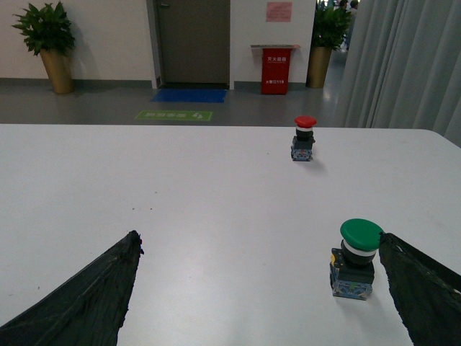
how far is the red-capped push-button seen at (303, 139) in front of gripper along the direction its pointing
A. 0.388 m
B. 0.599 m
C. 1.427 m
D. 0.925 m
A
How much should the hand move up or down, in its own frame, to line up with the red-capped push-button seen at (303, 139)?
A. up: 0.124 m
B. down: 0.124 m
B
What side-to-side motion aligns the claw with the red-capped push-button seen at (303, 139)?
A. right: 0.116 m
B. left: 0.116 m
A
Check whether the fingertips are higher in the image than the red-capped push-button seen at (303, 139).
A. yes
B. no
B
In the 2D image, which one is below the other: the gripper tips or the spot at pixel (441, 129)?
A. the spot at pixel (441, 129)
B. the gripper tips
B
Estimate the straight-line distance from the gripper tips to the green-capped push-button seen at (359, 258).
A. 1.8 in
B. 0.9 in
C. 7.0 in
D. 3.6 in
C
